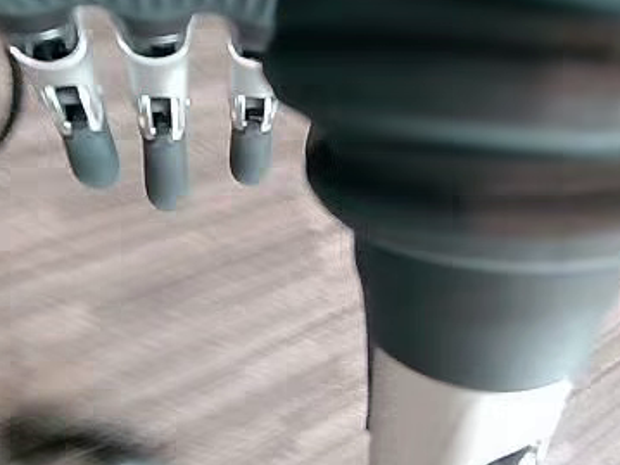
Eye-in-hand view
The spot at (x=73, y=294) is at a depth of 56cm.
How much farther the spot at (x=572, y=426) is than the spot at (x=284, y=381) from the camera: 33cm.
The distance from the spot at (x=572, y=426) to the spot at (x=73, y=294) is 96cm.
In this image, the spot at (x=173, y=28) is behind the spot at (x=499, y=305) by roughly 7cm.
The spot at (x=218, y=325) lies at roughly 66cm from the camera.
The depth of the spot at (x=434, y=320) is 7cm.
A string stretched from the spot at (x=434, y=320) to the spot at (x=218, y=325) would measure 62cm.
